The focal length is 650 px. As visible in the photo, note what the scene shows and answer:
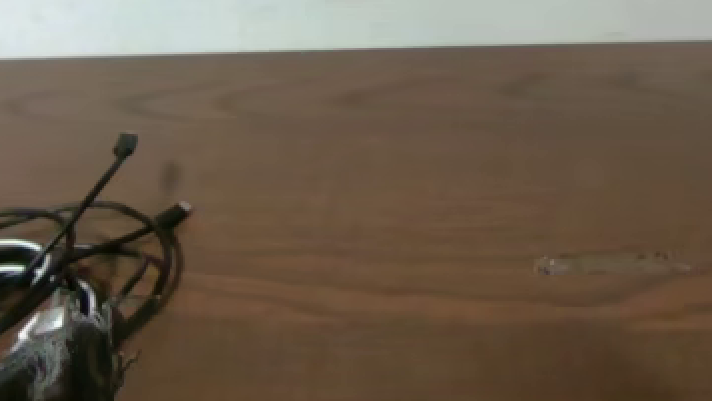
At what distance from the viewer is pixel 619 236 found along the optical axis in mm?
358

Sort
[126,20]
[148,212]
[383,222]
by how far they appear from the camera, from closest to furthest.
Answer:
[383,222] → [148,212] → [126,20]

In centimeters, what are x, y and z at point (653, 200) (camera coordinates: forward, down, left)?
(38.0, 0.0, -18.2)

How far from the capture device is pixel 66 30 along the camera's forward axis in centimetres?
67.2

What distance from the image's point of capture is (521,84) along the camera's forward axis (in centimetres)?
52.4

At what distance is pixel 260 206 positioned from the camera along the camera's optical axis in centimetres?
42.8

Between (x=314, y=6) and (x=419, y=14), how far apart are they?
0.100 meters

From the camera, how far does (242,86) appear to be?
1.911 ft

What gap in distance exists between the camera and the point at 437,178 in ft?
1.403

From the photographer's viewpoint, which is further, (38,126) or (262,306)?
(38,126)

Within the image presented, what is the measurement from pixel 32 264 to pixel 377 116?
25.6 centimetres

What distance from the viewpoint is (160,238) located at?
40.4 centimetres

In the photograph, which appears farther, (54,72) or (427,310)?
(54,72)

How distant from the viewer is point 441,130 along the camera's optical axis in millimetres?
478

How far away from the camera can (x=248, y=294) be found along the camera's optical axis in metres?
0.363

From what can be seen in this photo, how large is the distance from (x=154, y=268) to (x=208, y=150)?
5.09 inches

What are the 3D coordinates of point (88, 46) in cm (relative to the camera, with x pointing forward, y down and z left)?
(67.8, -15.8, 27.0)

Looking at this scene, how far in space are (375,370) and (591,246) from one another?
14.1 cm

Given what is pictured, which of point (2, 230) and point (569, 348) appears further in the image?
point (2, 230)

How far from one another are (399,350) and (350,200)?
0.130m

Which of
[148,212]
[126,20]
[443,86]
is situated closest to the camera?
[148,212]

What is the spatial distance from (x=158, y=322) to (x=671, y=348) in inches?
10.10

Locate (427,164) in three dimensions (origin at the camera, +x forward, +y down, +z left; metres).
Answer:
(0.443, -0.025, -0.050)
